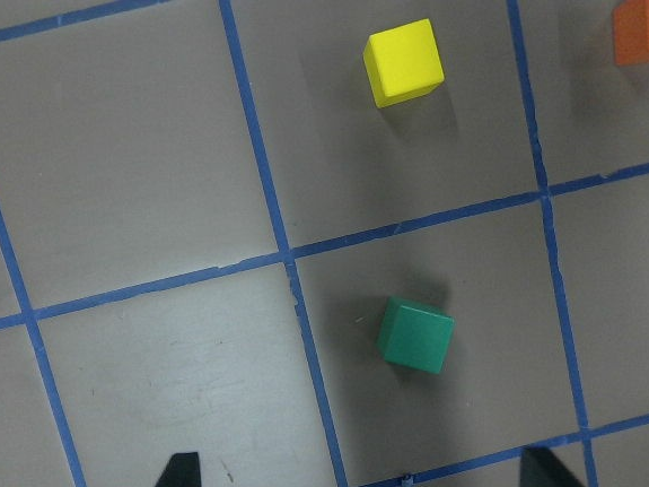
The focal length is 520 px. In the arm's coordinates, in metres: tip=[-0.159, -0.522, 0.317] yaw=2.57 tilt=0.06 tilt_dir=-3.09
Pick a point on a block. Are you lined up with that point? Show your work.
Block: at (414, 339)
Spot straight below the gripper: (316, 307)
Error right in the picture ≈ 0.080 m
Error up in the picture ≈ -0.023 m
Picture right, in the arm's axes = (cos(yaw), sin(yaw)) = (cos(2.57), sin(2.57)) = (-0.841, 0.541)
Picture up, in the arm's axes = (-sin(yaw), cos(yaw)) = (-0.541, -0.841)
Move = error right * picture right + error up * picture up = 0.080 * (-0.841, 0.541) + (-0.023) * (-0.541, -0.841) = (-0.055, 0.063) m
New position = tip + move = (-0.159, -0.522) + (-0.055, 0.063) = (-0.214, -0.459) m
Length of the move = sqrt((-0.055)^2 + 0.063^2) = 0.084 m
Lined up (within 0.02 m)? 0.084 >= 0.02, so no
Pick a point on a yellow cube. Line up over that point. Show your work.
Yellow cube: at (401, 59)
Spot straight below the gripper: (316, 307)
Error right in the picture ≈ 0.069 m
Error up in the picture ≈ 0.203 m
Picture right, in the arm's axes = (cos(yaw), sin(yaw)) = (cos(2.57), sin(2.57)) = (-0.841, 0.541)
Picture up, in the arm's axes = (-sin(yaw), cos(yaw)) = (-0.541, -0.841)
Move = error right * picture right + error up * picture up = 0.069 * (-0.841, 0.541) + 0.203 * (-0.541, -0.841) = (-0.168, -0.133) m
New position = tip + move = (-0.159, -0.522) + (-0.168, -0.133) = (-0.327, -0.655) m
Length of the move = sqrt((-0.168)^2 + (-0.133)^2) = 0.214 m
Lined up before moving (within 0.02 m)? 0.214 >= 0.02, so no
